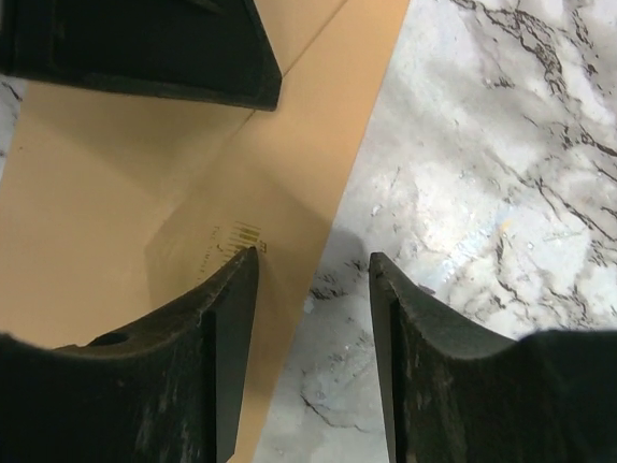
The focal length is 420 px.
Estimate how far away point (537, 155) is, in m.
0.16
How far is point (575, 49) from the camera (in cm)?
15.9
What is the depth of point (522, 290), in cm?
16.9
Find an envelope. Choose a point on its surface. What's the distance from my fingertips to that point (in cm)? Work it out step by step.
Where the fingertips would meet: pixel (316, 263), depth: about 14.9 cm
Envelope: pixel (130, 194), depth: about 14.5 cm
Forward = object depth - fingertip depth = 14.5 - 14.9 = -0.4 cm
Right of the fingertips: about -6.4 cm
Down from the fingertips: about -2.4 cm
Total distance = sqrt(forward^2 + right^2 + down^2) = sqrt((-0.4)^2 + (-6.4)^2 + (-2.4)^2) = 6.8 cm
